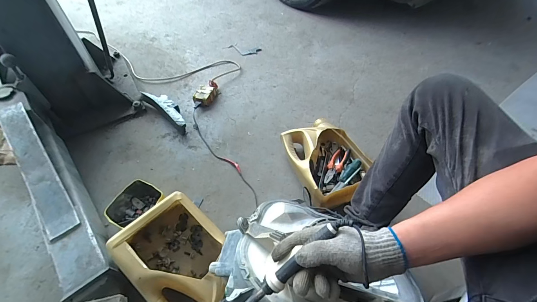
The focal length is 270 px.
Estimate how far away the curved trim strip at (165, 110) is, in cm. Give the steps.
Edges: (140, 92), (186, 131)
Physical span: about 23.4 cm
Span in pixels = sqrt((186 - 140)^2 + (131 - 92)^2) = 60 px
Depth = focal length * physical span / span in pixels = 270 * 23.4 / 60 = 105.3 cm
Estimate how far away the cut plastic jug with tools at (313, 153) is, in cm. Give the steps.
Edges: (296, 128), (338, 207)
Physical span: about 27.9 cm
Span in pixels = sqrt((338 - 296)^2 + (207 - 128)^2) = 89 px
Depth = focal length * physical span / span in pixels = 270 * 27.9 / 89 = 84.6 cm
